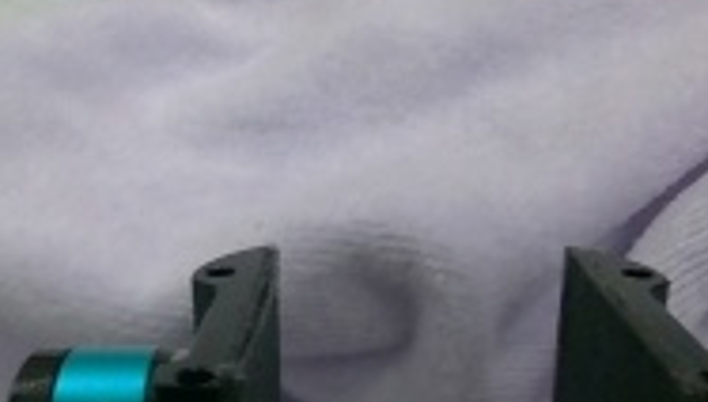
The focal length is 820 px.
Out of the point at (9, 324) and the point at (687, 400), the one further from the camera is the point at (9, 324).
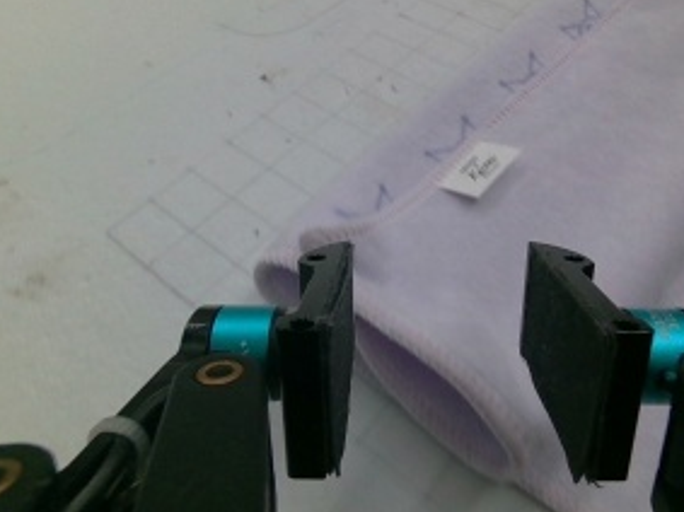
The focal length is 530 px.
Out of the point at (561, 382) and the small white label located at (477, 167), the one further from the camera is the small white label located at (477, 167).
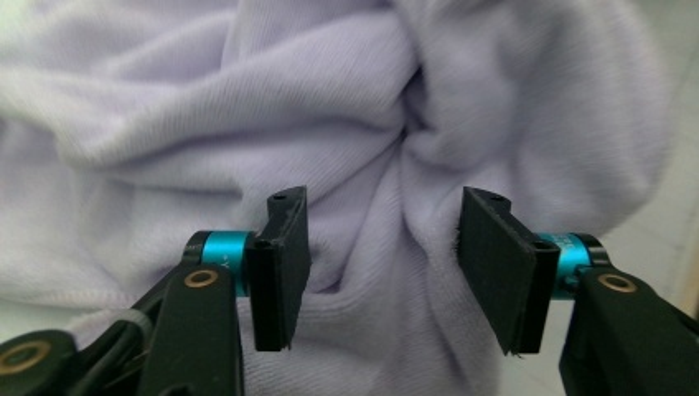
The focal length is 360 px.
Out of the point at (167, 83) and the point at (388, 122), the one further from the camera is the point at (167, 83).
